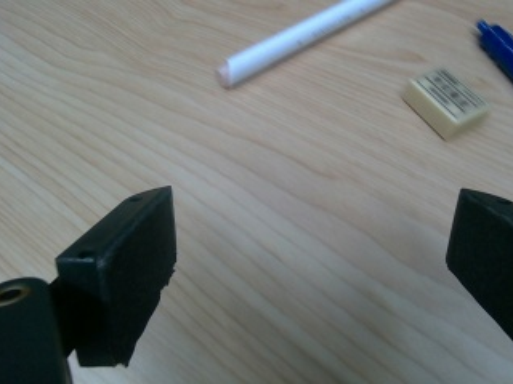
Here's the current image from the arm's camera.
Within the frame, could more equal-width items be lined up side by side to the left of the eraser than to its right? yes
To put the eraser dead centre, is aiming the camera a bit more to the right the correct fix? yes
